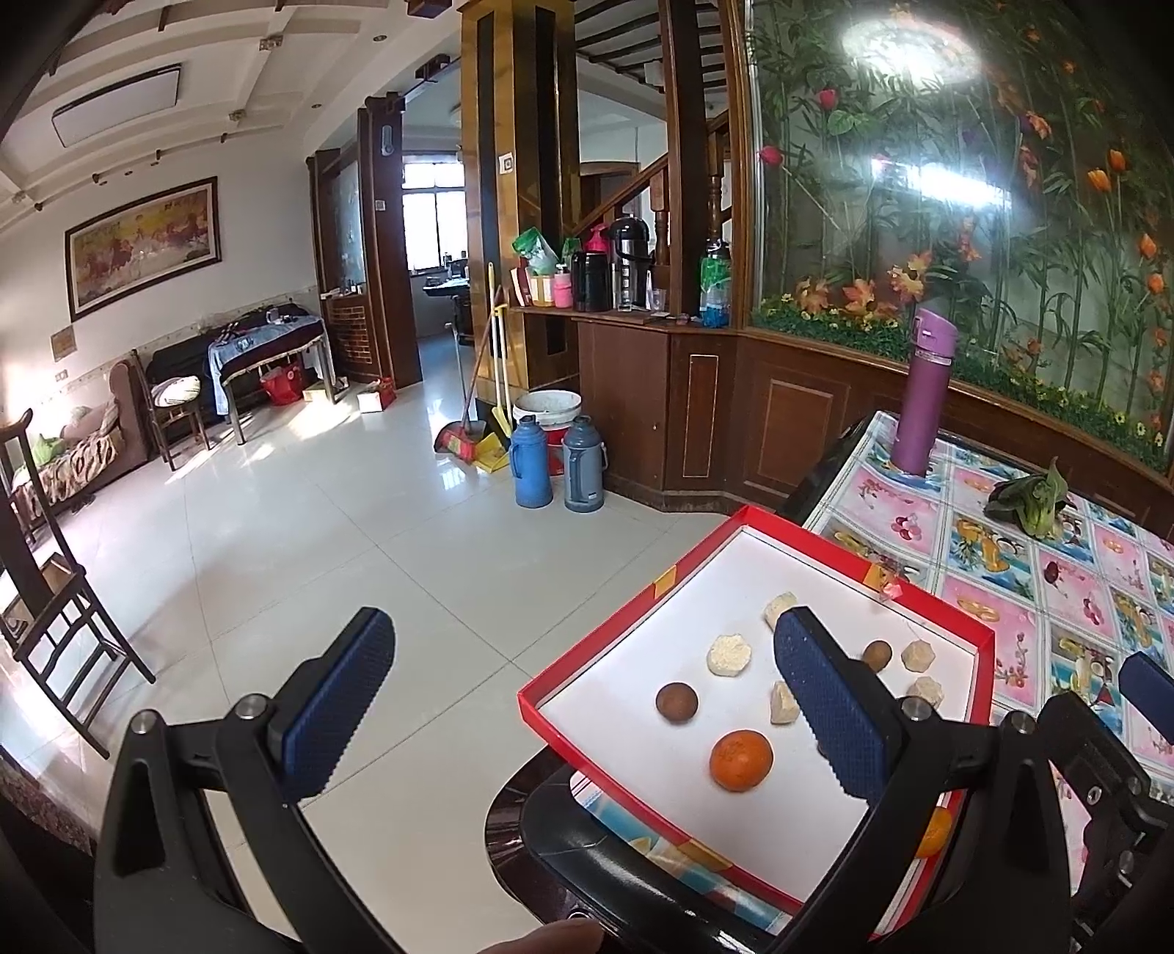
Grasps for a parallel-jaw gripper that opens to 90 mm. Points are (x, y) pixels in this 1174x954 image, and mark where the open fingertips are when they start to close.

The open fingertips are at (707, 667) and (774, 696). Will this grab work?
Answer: No

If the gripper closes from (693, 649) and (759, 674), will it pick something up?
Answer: Yes

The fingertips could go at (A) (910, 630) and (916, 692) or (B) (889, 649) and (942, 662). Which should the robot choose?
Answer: B

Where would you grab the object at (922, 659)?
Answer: [[895, 659], [937, 663]]

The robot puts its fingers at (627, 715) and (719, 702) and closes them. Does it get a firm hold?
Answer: Yes

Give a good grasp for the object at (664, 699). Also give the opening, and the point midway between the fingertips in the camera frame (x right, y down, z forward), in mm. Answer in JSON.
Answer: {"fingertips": [[637, 696], [712, 720]], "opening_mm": 47, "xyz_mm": [54, 130, 235]}

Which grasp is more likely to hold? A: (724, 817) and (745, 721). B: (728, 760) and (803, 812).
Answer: A

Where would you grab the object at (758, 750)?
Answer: [[696, 740], [775, 792]]

